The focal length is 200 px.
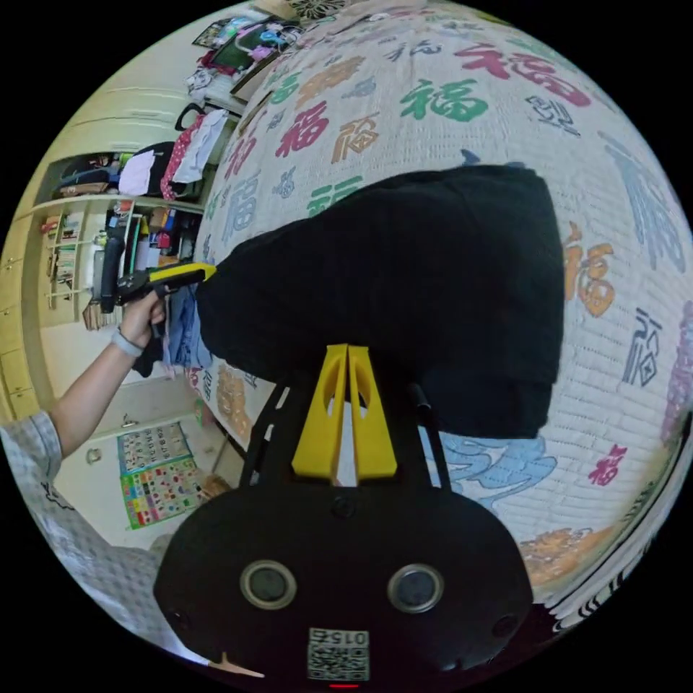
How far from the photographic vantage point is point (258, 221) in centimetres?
26.7

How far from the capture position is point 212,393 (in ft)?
1.466

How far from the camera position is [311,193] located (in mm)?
199

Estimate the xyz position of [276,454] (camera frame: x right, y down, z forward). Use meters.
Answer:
(-0.025, 0.035, 0.062)

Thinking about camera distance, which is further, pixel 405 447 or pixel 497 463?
pixel 497 463

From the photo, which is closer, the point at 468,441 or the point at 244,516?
the point at 244,516

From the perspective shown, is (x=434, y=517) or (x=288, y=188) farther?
(x=288, y=188)

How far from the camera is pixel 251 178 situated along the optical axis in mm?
276

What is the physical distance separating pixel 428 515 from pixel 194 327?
519 millimetres

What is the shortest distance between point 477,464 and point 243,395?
14.52 inches

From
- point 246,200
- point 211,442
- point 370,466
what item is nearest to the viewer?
point 370,466

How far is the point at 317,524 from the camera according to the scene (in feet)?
0.132

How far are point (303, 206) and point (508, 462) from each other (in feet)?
1.094

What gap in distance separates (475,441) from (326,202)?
27.0 centimetres

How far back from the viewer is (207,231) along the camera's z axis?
421 millimetres

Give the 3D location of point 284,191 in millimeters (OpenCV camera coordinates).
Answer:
(-91, -224, 226)

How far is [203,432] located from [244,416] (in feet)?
5.330

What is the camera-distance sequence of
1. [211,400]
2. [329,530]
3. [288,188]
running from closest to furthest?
[329,530] < [288,188] < [211,400]

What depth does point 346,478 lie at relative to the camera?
22.0cm

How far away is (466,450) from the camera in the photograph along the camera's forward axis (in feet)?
0.455

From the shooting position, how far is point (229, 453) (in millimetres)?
1369

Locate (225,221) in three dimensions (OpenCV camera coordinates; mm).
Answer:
(-271, -283, 344)

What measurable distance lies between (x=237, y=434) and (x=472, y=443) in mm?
443
